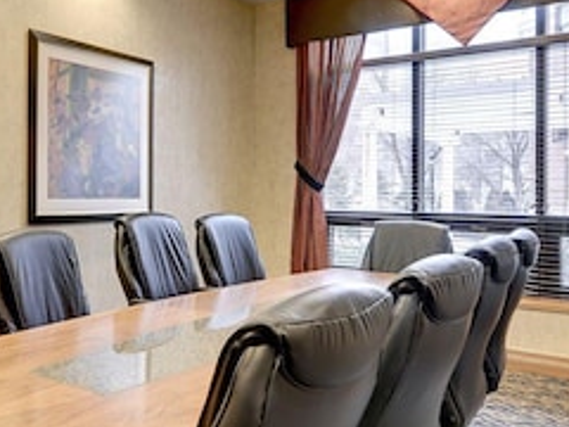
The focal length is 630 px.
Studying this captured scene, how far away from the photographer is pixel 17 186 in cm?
334

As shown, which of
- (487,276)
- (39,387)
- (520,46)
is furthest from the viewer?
(520,46)

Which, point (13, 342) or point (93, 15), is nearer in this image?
point (13, 342)

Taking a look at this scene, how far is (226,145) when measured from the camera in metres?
5.35

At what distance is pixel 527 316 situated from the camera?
189 inches

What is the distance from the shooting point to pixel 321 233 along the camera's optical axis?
5.36 m

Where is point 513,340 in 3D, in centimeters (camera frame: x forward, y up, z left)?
(483, -83, -146)

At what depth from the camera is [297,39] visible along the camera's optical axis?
5.39 m

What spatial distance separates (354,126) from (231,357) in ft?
14.6

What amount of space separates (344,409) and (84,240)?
2.91 meters

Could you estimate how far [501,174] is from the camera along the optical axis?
487 cm

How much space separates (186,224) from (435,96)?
212 cm

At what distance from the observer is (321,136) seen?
5318 mm

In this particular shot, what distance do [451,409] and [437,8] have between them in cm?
329

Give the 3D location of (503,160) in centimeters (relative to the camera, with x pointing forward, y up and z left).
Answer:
(486, 40, -146)

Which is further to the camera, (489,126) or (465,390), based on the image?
(489,126)

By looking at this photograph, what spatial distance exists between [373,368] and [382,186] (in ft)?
13.2

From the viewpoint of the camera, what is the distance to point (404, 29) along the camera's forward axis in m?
5.13

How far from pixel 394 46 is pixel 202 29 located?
1.51 m

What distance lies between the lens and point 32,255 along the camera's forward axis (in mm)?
2358

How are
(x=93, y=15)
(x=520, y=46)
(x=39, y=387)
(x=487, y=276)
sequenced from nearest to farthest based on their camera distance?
(x=39, y=387) < (x=487, y=276) < (x=93, y=15) < (x=520, y=46)

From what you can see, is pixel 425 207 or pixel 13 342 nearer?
pixel 13 342

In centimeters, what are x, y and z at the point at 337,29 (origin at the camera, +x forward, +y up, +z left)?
(518, 149, -38)
